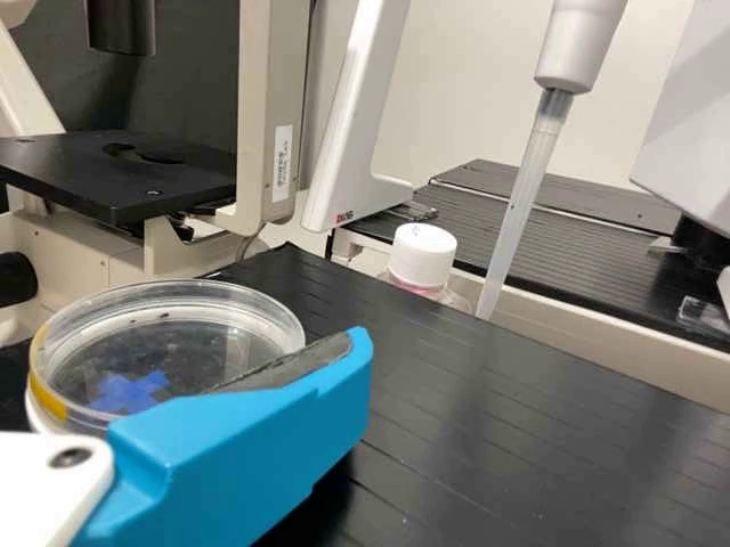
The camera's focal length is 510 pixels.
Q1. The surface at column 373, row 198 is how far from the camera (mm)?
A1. 324 mm

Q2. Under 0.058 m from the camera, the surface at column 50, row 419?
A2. no

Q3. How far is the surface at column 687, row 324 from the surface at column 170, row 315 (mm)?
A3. 234 mm

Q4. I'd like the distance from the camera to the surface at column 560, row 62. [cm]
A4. 22.1 cm

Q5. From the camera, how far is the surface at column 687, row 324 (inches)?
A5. 9.8 in

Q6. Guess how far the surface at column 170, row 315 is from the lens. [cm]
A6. 17.7 cm

